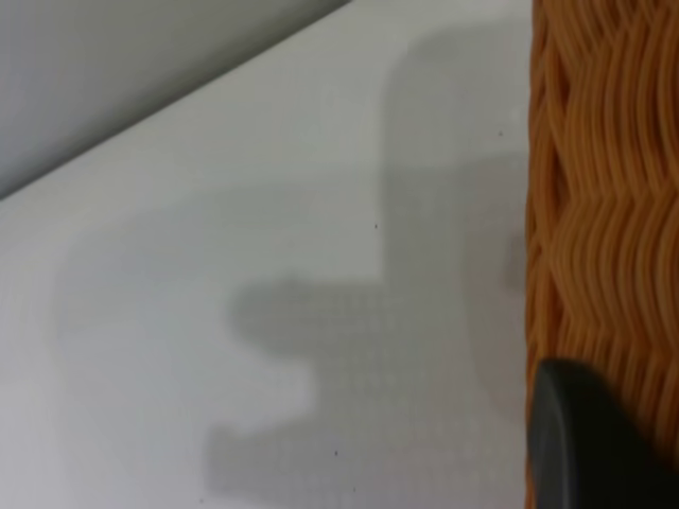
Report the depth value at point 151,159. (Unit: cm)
Approx. 29.8 centimeters

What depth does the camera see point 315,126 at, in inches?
Approx. 11.7 inches

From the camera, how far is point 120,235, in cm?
Approx. 29.0 centimeters

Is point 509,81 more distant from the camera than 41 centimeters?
No

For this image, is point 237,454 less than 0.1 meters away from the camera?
No

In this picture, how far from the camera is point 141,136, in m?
Approx. 0.302 meters

